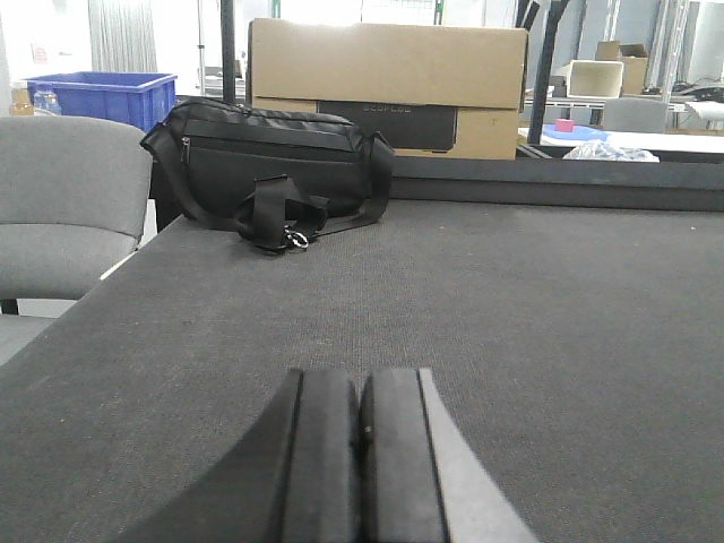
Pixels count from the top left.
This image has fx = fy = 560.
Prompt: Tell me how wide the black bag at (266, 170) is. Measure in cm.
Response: 32.9

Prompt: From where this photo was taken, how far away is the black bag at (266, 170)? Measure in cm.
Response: 79.2

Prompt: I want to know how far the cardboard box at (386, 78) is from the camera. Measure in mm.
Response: 917

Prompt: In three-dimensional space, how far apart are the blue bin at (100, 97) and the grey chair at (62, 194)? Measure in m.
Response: 0.389

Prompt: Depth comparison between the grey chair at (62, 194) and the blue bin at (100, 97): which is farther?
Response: blue bin

